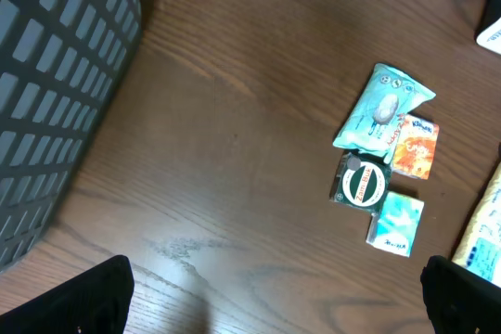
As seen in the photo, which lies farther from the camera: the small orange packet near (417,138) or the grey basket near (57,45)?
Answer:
small orange packet
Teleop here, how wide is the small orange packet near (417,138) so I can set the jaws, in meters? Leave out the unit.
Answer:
0.049
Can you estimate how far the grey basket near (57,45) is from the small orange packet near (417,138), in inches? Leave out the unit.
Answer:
14.9
